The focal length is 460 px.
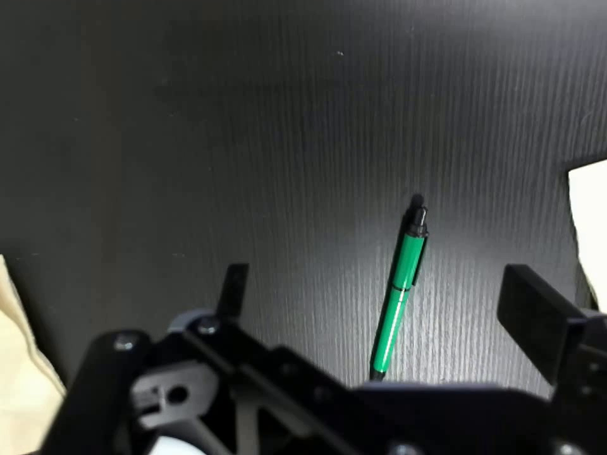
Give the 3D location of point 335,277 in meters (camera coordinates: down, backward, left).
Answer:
(0.032, -0.298, -0.020)

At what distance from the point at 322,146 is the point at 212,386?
0.591 feet

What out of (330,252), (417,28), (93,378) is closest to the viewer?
(93,378)

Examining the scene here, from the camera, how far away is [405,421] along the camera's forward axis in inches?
3.23

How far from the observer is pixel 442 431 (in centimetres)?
8.5

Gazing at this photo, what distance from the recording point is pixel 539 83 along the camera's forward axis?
0.811 ft

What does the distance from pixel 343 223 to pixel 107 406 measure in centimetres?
21.0

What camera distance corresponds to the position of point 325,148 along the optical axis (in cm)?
26.5

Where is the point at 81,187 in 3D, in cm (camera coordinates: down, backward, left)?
(-2.5, -28.2, 13.7)

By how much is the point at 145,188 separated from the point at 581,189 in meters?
0.252

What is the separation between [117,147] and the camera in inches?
10.67

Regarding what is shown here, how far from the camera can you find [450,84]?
0.250m

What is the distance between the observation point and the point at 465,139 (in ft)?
0.854

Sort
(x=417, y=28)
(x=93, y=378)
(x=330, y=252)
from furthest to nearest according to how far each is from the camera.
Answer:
1. (x=330, y=252)
2. (x=417, y=28)
3. (x=93, y=378)

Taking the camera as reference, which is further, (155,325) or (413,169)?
(155,325)

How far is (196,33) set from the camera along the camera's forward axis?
0.245m

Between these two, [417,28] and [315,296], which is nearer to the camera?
[417,28]

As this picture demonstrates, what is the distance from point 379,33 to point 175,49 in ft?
0.355

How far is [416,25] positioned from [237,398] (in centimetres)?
21.2

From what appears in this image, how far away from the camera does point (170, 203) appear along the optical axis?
0.283m

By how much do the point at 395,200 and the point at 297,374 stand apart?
7.81 inches

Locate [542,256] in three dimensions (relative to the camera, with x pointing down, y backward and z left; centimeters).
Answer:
(1.7, -28.5, -14.3)

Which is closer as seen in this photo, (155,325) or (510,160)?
(510,160)
